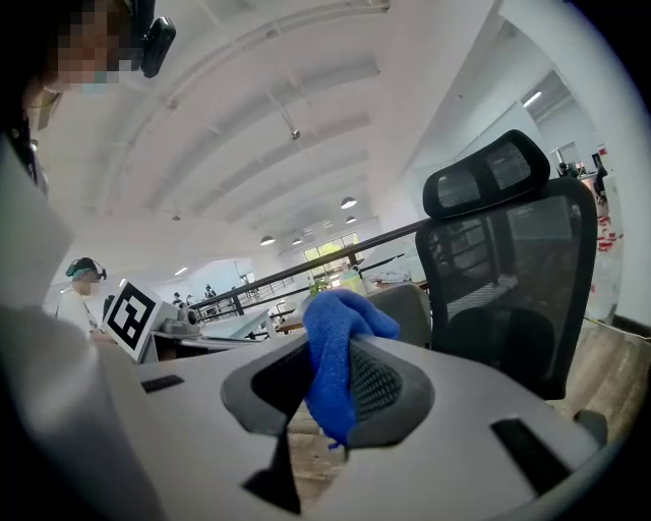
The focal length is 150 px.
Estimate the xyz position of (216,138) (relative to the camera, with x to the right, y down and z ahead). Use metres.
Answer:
(-1.946, -2.059, 1.883)

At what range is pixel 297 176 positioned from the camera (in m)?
4.077

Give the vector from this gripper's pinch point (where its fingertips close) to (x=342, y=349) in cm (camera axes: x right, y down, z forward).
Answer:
(1.5, 0.3, -1.9)

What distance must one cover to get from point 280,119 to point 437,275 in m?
3.372

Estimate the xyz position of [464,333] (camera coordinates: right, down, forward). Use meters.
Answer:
(0.411, 0.228, 0.353)

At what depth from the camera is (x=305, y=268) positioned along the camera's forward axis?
1.386 m

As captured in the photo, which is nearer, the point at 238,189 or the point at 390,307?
the point at 390,307

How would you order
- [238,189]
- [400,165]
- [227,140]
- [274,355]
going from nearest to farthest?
[274,355]
[227,140]
[400,165]
[238,189]

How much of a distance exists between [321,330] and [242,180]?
4.518 metres

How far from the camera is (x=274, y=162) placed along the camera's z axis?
3.272 metres

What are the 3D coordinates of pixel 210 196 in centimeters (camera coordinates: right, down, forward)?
(-319.2, -165.4, 334.7)

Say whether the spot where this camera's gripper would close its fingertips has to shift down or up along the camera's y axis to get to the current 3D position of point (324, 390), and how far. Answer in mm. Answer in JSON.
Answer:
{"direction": "down", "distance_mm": 29}

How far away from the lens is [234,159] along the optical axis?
2.663m

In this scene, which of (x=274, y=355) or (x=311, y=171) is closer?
(x=274, y=355)

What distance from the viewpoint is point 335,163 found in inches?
157.51

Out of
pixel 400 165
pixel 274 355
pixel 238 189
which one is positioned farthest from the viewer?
pixel 238 189

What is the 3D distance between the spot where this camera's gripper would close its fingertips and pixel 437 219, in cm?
51.6

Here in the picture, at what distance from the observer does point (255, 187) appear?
3.876m

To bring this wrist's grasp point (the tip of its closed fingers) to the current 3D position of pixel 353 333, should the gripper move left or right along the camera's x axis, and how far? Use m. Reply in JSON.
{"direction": "right", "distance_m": 0.023}

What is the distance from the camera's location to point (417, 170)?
3.262m

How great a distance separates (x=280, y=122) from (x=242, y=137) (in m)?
0.764

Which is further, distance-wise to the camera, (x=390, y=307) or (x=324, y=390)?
(x=390, y=307)

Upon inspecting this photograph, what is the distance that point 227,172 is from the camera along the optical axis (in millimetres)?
2923

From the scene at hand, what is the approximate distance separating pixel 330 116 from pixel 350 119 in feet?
1.642

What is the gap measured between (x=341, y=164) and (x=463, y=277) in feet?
15.376

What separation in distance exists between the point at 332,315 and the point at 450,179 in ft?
1.697

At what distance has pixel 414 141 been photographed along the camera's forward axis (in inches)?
74.72
